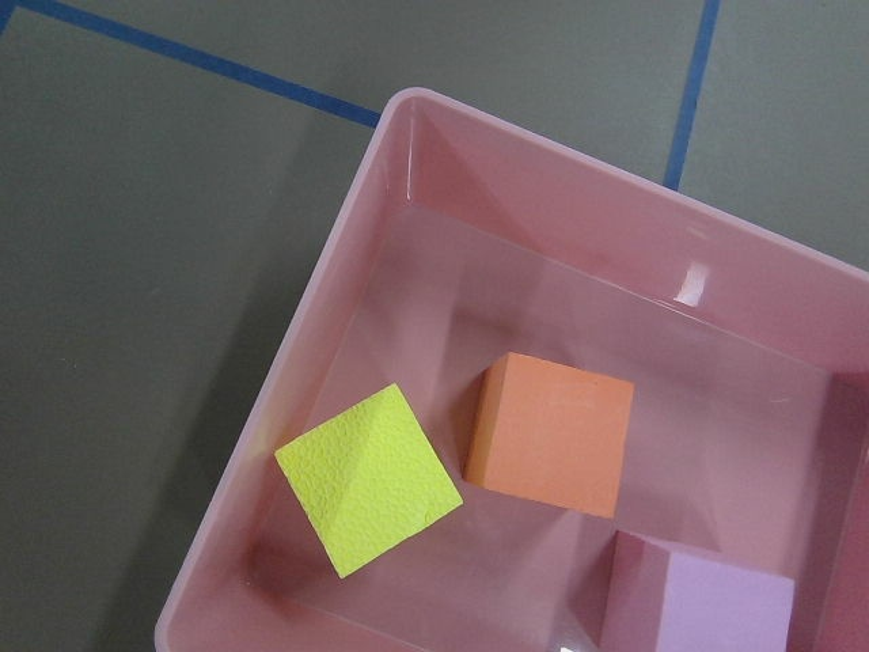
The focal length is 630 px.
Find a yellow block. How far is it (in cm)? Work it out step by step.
Position in the image: (368, 478)
Edges: (306, 515), (431, 445)
Apparent size = sqrt((431 - 306)^2 + (515 - 445)^2) = 143 px
Real size ≈ 6.1 cm
Depth = focal length * real size / apparent size = 630 * 6.1 / 143 = 26.9 cm
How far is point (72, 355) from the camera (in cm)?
33.0
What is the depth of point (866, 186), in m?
0.395
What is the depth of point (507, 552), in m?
0.333
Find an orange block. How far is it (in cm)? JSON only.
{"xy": [551, 435], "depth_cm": 28.5}
